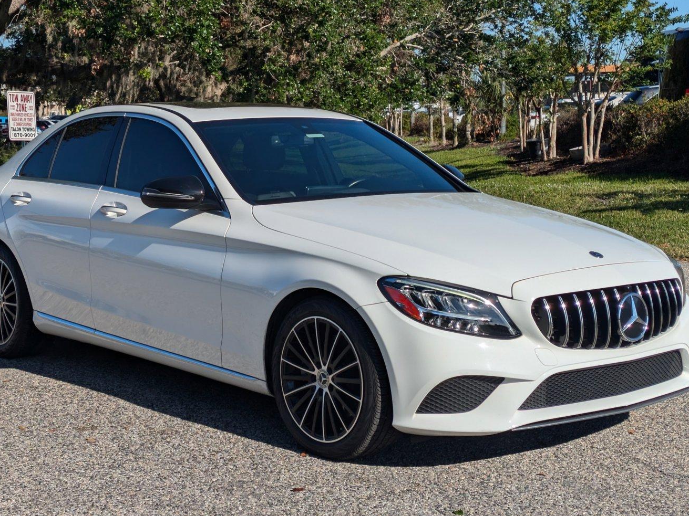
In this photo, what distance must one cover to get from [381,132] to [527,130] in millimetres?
23711

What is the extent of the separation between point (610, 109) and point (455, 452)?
19.9m

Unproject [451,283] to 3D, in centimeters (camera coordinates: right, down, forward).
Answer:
(46, 11, 418)

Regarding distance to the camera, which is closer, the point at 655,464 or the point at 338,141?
the point at 655,464

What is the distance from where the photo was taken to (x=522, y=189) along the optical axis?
655 inches

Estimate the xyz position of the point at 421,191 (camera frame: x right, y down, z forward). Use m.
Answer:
(0.45, -0.39, 5.67)

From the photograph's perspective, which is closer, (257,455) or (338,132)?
(257,455)

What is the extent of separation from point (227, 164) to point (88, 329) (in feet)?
4.75

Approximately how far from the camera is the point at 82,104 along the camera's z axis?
24292 millimetres

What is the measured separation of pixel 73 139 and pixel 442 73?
18.9 m

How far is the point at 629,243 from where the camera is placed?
5.00 metres

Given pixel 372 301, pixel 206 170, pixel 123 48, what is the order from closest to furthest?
pixel 372 301
pixel 206 170
pixel 123 48

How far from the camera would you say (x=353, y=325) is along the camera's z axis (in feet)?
14.2

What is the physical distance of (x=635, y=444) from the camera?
4.82 meters

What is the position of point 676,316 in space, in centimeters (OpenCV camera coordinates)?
(163, 29, 478)

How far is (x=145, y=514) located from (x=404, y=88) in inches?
736

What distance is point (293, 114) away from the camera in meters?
6.07

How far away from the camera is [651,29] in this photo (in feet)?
67.1

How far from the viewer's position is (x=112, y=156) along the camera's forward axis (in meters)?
5.97

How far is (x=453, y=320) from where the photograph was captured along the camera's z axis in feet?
13.6

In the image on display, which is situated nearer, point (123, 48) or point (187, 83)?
point (123, 48)

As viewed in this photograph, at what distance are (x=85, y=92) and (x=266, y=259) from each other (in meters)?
20.4

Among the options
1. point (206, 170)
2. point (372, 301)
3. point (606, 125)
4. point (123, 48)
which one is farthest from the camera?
point (606, 125)
